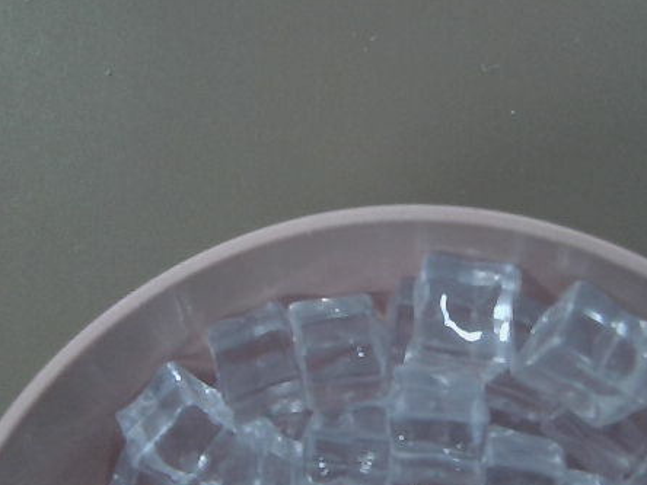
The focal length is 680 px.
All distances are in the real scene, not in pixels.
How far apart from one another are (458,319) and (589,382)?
0.033 metres

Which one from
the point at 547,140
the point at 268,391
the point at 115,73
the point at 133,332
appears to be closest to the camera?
the point at 133,332

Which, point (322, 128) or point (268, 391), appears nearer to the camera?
point (268, 391)

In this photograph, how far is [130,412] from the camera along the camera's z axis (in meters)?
0.165

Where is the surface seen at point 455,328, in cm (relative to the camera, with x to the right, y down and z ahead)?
(3.2, 2.1, 16.0)

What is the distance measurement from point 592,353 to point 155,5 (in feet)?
0.689

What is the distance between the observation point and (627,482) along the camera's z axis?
158 millimetres

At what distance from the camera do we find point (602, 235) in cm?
22.4

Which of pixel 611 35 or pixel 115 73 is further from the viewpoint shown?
pixel 115 73

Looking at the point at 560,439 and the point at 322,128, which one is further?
the point at 322,128

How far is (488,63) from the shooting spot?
24.3 centimetres

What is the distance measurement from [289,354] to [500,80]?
0.437 ft

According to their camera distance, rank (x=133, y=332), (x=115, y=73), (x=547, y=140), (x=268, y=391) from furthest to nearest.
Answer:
(x=115, y=73) → (x=547, y=140) → (x=268, y=391) → (x=133, y=332)

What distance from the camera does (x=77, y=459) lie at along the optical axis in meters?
0.163

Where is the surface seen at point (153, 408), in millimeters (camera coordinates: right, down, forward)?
(-41, 40, 165)

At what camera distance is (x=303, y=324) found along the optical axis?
16.9 centimetres

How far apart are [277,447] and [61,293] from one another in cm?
12.2

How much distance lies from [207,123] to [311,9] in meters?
0.058

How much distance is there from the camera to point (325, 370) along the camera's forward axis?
0.557 ft

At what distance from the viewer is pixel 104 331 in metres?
0.143

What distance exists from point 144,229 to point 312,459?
4.70 inches

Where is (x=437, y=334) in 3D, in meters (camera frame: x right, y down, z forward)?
(0.027, 0.022, 0.161)

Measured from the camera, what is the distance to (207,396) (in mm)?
169
